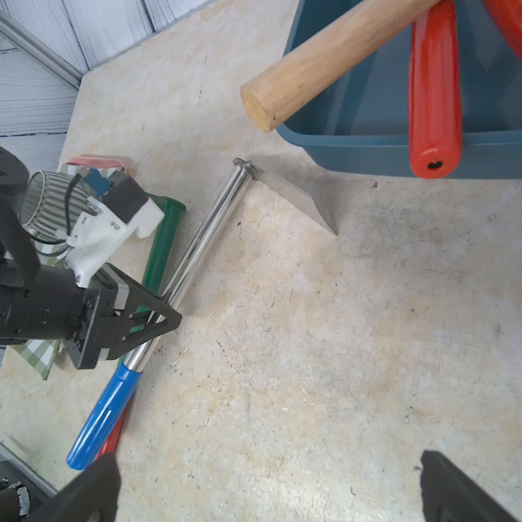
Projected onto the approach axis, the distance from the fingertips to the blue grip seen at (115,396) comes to 7 in.
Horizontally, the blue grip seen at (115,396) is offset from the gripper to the left.
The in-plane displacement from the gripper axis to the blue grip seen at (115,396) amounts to 7 in to the left and 6 in down.
